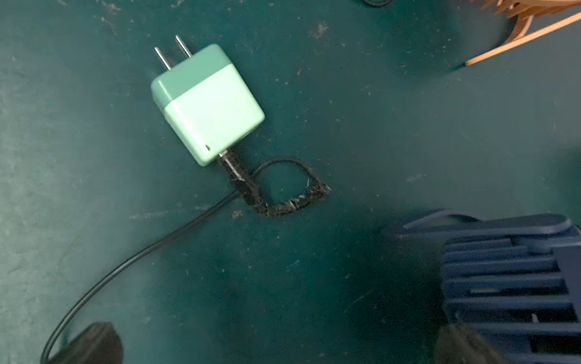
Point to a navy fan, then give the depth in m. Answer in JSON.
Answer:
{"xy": [534, 301], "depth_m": 0.157}

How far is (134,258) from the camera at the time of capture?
0.560 ft

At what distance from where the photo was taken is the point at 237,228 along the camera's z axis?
19.7 cm

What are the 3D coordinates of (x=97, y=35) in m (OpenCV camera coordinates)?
(-0.105, -0.075, 0.171)

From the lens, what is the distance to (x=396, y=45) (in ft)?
0.823

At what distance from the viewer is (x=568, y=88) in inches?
12.76

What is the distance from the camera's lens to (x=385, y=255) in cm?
23.6

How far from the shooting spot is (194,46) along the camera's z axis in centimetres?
19.2

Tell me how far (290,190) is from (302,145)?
1.11 inches

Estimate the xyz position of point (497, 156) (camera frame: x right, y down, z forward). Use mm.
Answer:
(167, -21, 283)

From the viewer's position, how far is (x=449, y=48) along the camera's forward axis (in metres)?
0.271

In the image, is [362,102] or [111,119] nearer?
[111,119]

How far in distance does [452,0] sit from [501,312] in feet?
0.742

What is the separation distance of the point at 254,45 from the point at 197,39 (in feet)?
0.117

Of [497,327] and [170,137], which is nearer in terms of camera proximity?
[497,327]

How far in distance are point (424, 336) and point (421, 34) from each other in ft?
0.673

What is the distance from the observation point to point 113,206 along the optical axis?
0.562 feet

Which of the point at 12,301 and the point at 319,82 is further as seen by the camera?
the point at 319,82
